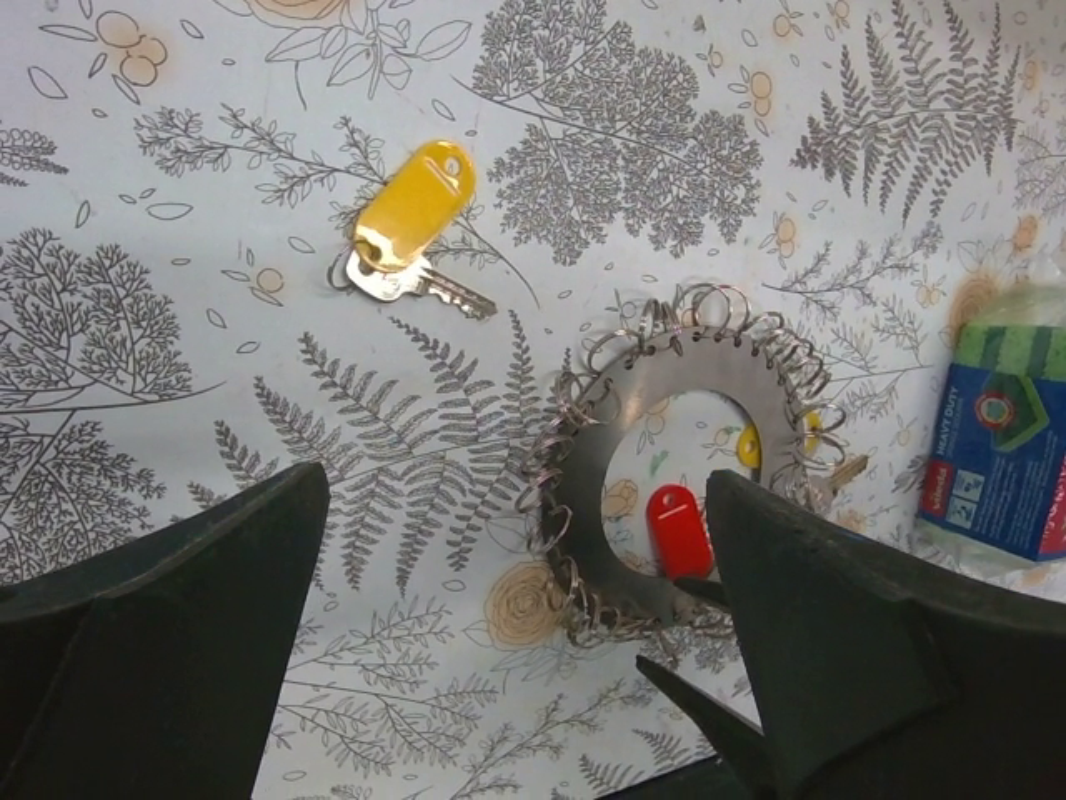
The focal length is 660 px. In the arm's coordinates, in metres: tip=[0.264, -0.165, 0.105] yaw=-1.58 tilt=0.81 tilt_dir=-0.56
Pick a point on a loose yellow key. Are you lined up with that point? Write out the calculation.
Loose yellow key: at (418, 207)
Going straight down, the gripper lands at: (396, 411)
Gap right in the image: about 0.007 m
Gap up in the image: about 0.067 m
Image right, in the arm's axes = (cos(yaw), sin(yaw)) = (cos(-1.58), sin(-1.58)) = (-0.009, -1.000)
Image up, in the arm's axes = (-sin(yaw), cos(yaw)) = (1.000, -0.009)
Move = gap right * image right + gap up * image up = 0.007 * (-0.009, -1.000) + 0.067 * (1.000, -0.009) = (0.067, -0.008) m
Target = tip + move = (0.264, -0.165) + (0.067, -0.008) = (0.331, -0.173) m
Distance to move = sqrt(0.067^2 + (-0.008)^2) = 0.067 m
Lined up (within 0.02 m)? 0.067 >= 0.02, so no
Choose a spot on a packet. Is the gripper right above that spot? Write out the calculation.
Packet: at (1008, 440)
Going straight down, the gripper lands at: (396, 411)
Gap right in the image: about 0.302 m
Gap up in the image: about -0.036 m
Image right, in the arm's axes = (cos(yaw), sin(yaw)) = (cos(-1.58), sin(-1.58)) = (-0.009, -1.000)
Image up, in the arm's axes = (-sin(yaw), cos(yaw)) = (1.000, -0.009)
Move = gap right * image right + gap up * image up = 0.302 * (-0.009, -1.000) + (-0.036) * (1.000, -0.009) = (-0.039, -0.302) m
Target = tip + move = (0.264, -0.165) + (-0.039, -0.302) = (0.225, -0.467) m
Distance to move = sqrt((-0.039)^2 + (-0.302)^2) = 0.305 m
Lined up (within 0.02 m)? 0.305 >= 0.02, so no
